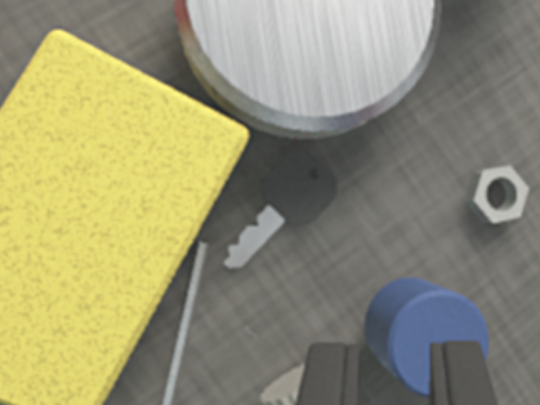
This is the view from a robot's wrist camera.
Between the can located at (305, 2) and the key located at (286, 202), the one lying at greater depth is the key.
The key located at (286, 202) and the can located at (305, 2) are 6.9 centimetres apart.
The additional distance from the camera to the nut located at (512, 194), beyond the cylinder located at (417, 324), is 3.4 centimetres.
